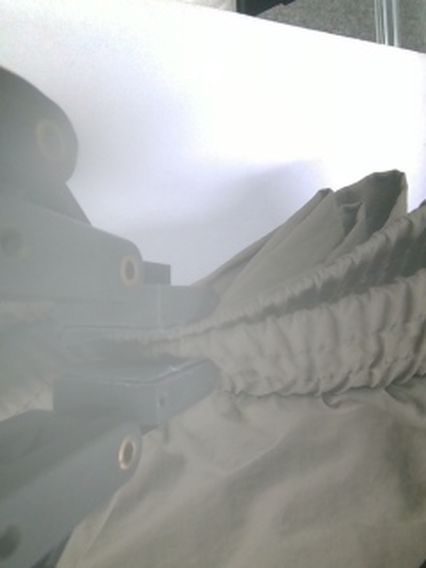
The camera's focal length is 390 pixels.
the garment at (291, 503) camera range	18cm
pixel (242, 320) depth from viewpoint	10cm
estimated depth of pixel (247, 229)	16cm
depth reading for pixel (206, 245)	15cm
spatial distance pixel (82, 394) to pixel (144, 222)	8cm
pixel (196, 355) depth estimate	10cm
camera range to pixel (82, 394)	8cm
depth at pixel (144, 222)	14cm
